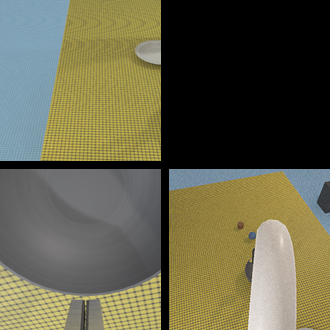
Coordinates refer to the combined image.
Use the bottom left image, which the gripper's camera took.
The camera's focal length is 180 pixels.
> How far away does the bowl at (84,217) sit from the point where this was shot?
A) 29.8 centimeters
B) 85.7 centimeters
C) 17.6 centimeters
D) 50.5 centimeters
C
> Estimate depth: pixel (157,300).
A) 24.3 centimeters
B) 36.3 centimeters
A
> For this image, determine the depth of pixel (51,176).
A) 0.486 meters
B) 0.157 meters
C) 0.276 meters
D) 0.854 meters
B
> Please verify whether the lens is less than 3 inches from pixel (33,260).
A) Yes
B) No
B
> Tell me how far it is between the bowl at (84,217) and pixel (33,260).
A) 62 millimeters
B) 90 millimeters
A
